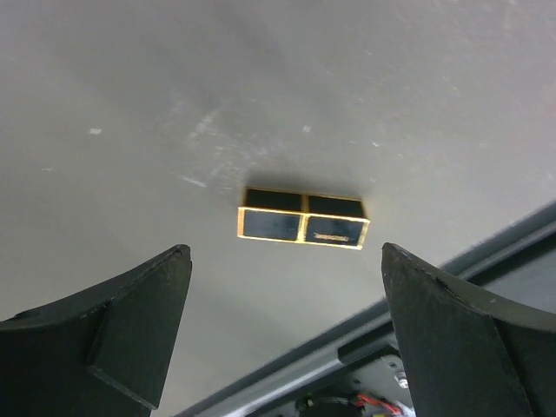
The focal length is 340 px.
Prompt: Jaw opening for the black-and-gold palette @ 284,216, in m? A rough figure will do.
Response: 0.03

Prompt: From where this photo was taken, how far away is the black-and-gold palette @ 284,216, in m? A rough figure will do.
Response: 0.19

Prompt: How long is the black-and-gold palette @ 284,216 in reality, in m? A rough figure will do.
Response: 0.07

